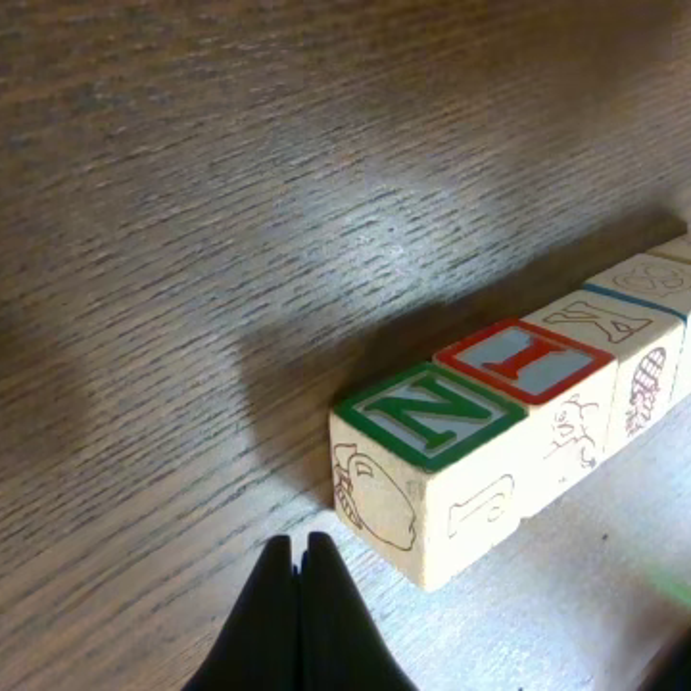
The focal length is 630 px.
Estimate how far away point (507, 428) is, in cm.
12.1
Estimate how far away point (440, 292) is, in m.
0.14
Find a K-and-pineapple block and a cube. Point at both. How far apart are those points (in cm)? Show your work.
K-and-pineapple block: pixel (630, 329), depth ≈ 15.1 cm
Cube: pixel (672, 286), depth ≈ 16.8 cm
Difference across the image ≈ 2.4 cm
Depth difference = 16.8 - 15.1 = 1.7 cm
Total distance = sqrt(difference across the image^2 + depth difference^2) = sqrt(2.4^2 + 1.7^2) = 2.9 cm
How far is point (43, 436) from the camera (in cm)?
9.7
